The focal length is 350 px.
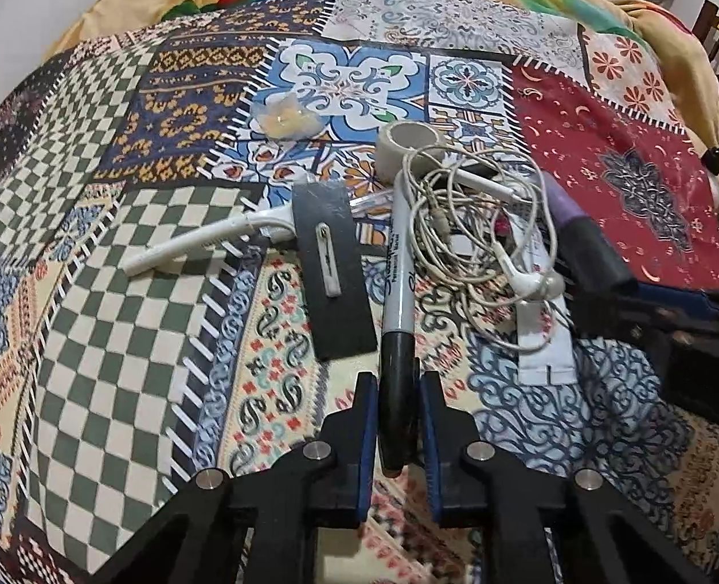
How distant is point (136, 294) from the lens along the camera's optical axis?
14.7cm

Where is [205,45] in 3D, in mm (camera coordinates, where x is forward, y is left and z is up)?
(242, 149, 224)

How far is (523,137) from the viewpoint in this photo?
21.9cm

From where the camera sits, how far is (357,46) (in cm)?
25.2

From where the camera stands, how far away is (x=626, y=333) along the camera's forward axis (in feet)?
0.335

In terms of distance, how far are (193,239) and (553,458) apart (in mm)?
180

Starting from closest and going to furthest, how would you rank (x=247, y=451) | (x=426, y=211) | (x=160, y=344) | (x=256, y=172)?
1. (x=247, y=451)
2. (x=160, y=344)
3. (x=426, y=211)
4. (x=256, y=172)

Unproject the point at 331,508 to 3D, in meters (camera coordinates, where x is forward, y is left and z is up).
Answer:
(0.063, 0.007, -0.044)

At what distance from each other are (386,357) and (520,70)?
0.901 ft

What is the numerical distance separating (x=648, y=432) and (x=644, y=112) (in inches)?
12.94

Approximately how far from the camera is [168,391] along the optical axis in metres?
0.124

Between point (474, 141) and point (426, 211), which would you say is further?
point (474, 141)

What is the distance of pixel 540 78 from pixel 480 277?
22.0cm

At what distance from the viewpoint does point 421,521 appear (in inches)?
3.98

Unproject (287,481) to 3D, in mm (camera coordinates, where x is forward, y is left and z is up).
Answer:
(68, 17, -41)

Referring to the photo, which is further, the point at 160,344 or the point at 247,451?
the point at 160,344

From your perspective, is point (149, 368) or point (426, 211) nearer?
point (149, 368)

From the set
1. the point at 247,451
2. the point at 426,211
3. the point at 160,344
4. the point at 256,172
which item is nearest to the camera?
the point at 247,451

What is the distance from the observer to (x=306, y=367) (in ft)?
0.432

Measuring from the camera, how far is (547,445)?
0.373 ft

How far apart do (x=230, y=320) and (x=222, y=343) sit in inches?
0.42

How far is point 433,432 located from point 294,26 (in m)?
0.342

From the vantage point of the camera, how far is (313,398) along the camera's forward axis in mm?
125
